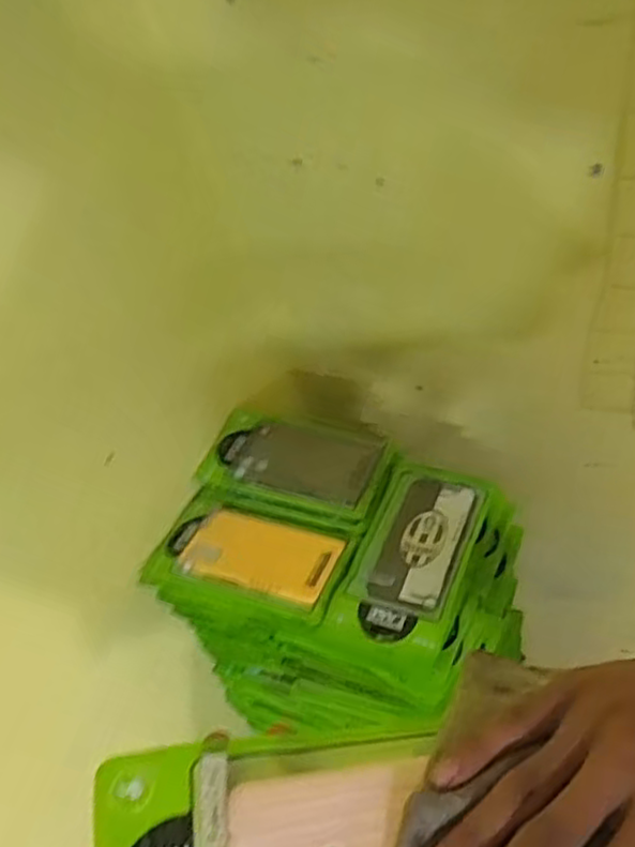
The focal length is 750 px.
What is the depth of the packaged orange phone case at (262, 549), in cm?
79.4
